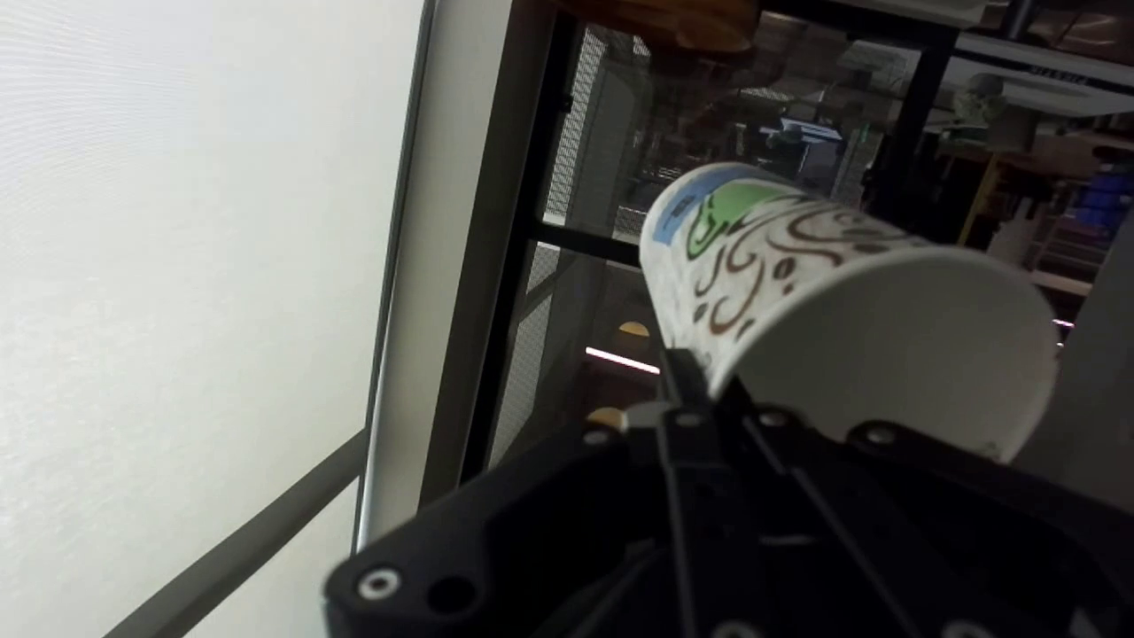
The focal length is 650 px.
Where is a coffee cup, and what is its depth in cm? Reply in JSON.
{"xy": [752, 253], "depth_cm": 15.8}
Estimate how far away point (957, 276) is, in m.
0.167
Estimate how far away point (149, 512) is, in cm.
65.0
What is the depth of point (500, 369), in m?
1.342
